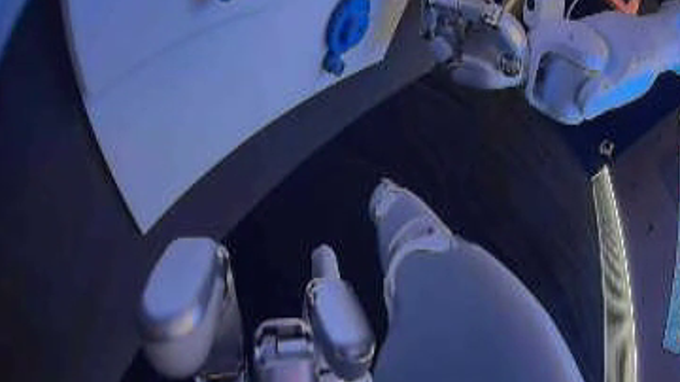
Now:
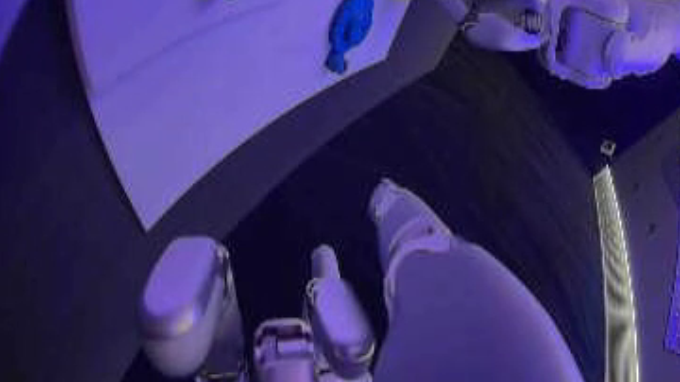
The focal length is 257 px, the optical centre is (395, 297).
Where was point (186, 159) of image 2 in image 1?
[185, 160]
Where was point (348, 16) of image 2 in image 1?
[345, 17]
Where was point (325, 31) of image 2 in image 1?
[322, 32]
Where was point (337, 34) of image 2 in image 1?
[334, 36]
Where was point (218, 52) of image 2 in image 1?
[216, 53]
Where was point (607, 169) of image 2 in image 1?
[605, 168]
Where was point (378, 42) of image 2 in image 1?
[376, 43]
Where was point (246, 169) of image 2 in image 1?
[245, 170]
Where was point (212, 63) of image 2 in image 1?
[211, 64]
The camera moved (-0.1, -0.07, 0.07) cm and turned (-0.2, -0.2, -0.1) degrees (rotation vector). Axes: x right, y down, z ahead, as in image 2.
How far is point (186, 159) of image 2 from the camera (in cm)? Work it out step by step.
Match in image 1: (185, 160)
Lens distortion: too large to triangulate
Depth ≈ 15.0 cm
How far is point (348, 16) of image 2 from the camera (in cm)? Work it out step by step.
Match in image 1: (345, 17)
Lens distortion: too large to triangulate
Depth ≈ 19.0 cm
